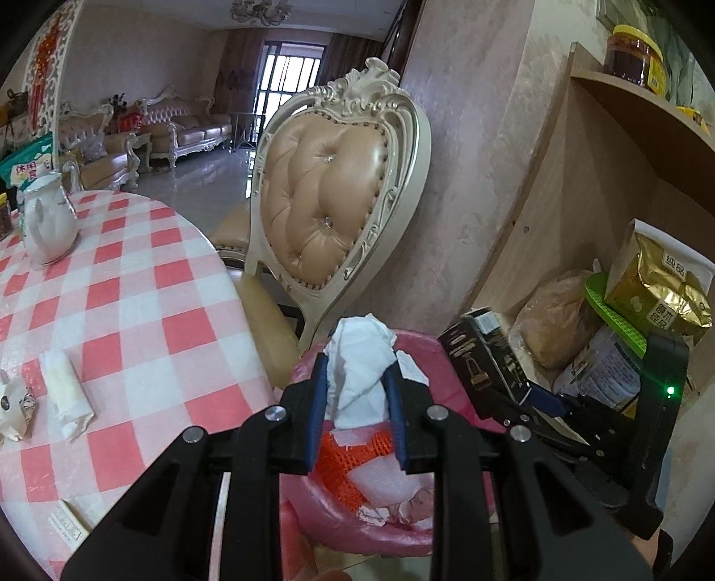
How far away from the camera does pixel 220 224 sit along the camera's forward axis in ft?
3.45

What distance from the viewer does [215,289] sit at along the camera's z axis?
1.048 feet

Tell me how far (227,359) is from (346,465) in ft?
0.57

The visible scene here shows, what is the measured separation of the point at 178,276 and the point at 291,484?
0.30 m

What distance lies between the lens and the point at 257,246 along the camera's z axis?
768 millimetres

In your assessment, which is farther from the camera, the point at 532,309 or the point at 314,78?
the point at 314,78

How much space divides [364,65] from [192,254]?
5.03 meters

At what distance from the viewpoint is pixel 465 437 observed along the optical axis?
0.06 m

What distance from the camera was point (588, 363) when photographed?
22.1 cm

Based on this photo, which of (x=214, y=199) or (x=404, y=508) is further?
(x=214, y=199)

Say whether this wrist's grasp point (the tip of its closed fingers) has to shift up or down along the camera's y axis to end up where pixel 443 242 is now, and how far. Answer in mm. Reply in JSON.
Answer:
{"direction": "up", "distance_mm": 109}

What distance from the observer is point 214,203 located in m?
2.43

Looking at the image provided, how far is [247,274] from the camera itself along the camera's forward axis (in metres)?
0.81

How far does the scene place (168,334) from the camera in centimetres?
24.5

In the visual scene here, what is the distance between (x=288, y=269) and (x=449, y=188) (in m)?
0.41

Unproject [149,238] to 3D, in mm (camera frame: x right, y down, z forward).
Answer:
(-354, -94, 366)

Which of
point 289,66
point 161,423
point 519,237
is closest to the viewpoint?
point 161,423

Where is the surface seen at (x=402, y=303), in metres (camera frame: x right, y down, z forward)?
(0.084, 0.017, 0.495)

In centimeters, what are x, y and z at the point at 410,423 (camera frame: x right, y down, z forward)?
(1.6, 3.9, 7.6)

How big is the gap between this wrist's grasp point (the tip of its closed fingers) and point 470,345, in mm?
111

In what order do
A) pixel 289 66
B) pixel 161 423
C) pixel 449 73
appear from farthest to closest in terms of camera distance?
1. pixel 289 66
2. pixel 449 73
3. pixel 161 423

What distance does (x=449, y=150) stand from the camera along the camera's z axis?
0.39 metres

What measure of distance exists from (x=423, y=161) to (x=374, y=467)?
16.29 inches

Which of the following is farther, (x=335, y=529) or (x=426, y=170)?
(x=426, y=170)

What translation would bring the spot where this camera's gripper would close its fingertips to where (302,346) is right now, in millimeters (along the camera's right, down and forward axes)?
(-129, 91, 511)

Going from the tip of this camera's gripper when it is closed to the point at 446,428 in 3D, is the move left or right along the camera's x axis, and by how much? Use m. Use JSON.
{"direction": "right", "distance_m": 0.026}

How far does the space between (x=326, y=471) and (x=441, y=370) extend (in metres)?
0.18
